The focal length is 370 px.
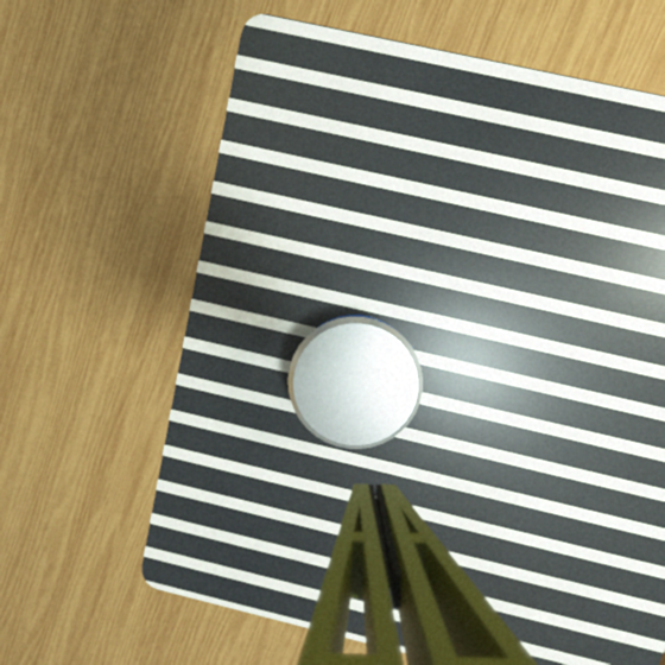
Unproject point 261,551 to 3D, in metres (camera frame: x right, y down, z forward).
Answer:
(-0.054, 0.166, 0.279)

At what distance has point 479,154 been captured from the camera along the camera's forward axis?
0.244 metres

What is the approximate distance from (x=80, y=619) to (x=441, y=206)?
42.0 centimetres

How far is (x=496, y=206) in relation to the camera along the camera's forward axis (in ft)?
0.809

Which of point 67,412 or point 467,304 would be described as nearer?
point 467,304

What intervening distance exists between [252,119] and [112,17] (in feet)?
0.384

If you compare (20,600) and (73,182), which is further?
(20,600)

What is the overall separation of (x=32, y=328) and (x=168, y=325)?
10.3 cm

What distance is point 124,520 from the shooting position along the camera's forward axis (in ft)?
0.928

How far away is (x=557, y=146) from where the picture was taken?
24.1cm

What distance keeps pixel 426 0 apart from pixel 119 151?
0.751 ft

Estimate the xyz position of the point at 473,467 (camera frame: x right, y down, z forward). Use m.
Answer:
(0.101, 0.097, 0.264)

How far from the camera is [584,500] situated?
0.859 ft

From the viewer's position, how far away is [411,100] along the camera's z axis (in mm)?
243

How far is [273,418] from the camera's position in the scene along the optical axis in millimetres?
269

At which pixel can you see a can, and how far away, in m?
[355, 381], 0.227 m

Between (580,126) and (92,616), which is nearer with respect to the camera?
(580,126)

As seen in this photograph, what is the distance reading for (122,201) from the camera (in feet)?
0.853
